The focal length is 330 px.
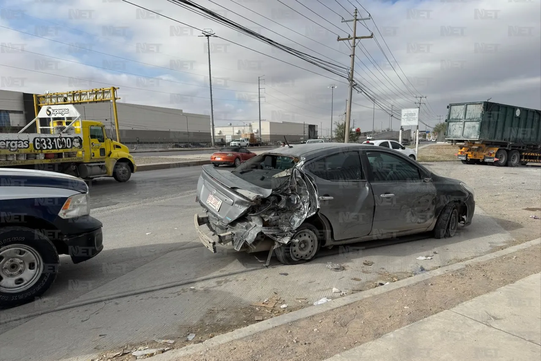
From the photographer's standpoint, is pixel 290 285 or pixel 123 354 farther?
pixel 290 285

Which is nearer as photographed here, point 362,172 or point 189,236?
point 362,172

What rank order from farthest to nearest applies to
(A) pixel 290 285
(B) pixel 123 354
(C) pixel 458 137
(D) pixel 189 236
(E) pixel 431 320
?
(C) pixel 458 137 → (D) pixel 189 236 → (A) pixel 290 285 → (E) pixel 431 320 → (B) pixel 123 354

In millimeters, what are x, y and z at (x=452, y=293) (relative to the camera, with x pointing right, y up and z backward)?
(1995, -1235, -3660)

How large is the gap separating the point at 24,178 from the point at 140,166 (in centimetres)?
1535

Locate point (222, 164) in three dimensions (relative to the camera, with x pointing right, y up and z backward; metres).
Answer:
(-2.99, 1.00, -20.84)

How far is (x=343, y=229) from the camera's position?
4.56 metres

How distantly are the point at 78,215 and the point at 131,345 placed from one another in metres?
1.72

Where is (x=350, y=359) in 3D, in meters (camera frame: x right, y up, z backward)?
(0.60, -1.34, -2.51)

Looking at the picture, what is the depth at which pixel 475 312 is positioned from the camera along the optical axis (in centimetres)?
327

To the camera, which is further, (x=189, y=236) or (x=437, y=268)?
(x=189, y=236)

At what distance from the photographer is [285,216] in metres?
4.25

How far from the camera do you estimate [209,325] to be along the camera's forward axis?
306 cm

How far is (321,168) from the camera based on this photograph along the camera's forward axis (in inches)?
177

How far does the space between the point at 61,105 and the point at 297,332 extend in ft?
45.3

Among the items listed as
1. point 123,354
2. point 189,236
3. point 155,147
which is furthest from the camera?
point 155,147

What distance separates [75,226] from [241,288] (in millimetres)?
1956

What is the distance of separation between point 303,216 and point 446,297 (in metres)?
1.78

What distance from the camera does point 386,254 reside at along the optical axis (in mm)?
5082

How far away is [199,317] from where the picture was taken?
3.21 m

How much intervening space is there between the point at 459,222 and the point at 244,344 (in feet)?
18.4

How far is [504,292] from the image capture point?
3682 millimetres

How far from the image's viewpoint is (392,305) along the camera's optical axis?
335 centimetres
